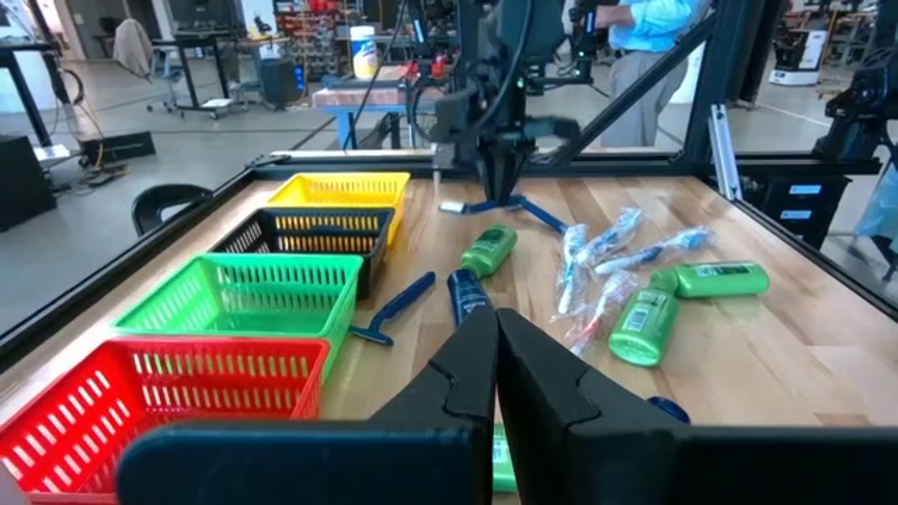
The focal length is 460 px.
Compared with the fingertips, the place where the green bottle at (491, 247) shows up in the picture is higher.
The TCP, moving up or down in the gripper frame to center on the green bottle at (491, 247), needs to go 3.8in down.
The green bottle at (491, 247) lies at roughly 18.7in from the camera.
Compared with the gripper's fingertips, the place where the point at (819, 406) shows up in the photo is lower.
